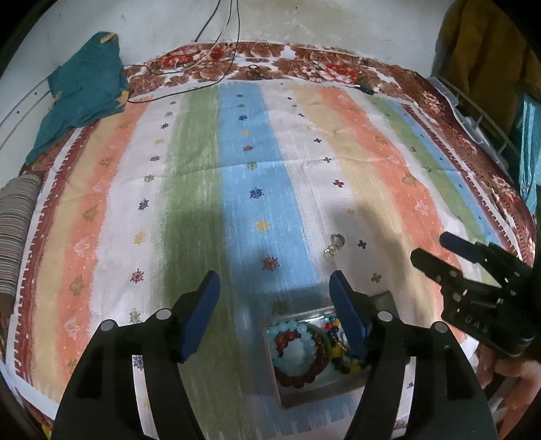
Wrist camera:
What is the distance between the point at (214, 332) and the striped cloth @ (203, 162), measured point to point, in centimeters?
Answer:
28.0 cm
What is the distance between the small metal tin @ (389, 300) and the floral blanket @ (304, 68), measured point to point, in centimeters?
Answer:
81.7 cm
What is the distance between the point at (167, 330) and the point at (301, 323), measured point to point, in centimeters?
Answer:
18.3 cm
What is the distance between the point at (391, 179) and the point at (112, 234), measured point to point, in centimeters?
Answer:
52.4 cm
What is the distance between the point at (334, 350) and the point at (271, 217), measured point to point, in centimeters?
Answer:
20.3 cm
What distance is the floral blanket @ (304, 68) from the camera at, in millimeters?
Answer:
636 mm
